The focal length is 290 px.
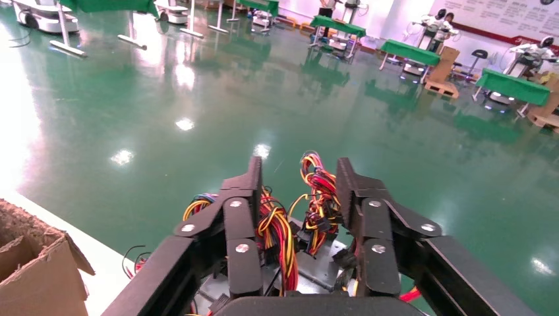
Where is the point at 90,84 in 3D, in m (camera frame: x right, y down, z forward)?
(-1.841, -0.739, 2.745)

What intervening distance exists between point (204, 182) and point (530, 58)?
25.678 ft

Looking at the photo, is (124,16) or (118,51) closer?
(118,51)

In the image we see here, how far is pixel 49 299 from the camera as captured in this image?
40.1cm

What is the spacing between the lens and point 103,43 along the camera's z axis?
378.1 cm

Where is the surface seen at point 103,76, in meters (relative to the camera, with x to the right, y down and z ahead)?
(-1.852, -0.877, 2.958)

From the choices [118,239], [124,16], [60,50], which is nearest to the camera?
[118,239]

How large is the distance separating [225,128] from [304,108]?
1300 millimetres

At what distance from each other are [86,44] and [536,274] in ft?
16.95

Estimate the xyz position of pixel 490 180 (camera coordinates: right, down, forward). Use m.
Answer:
(2.370, 0.223, 3.241)

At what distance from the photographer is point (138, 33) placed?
4513 mm

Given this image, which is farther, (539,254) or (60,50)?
(60,50)

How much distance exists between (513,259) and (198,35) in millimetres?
5591

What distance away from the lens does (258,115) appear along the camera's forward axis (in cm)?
309.2

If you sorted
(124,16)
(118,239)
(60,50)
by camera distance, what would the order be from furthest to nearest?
(124,16)
(60,50)
(118,239)

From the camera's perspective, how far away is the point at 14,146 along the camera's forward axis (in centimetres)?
184.5

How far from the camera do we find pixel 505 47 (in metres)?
7.57

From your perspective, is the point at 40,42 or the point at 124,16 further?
the point at 124,16

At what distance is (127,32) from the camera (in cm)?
444.6

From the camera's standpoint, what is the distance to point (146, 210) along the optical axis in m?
1.64

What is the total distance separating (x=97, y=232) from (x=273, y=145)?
153.5 centimetres

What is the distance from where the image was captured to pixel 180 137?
2325mm

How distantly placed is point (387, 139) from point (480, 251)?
164.8 centimetres
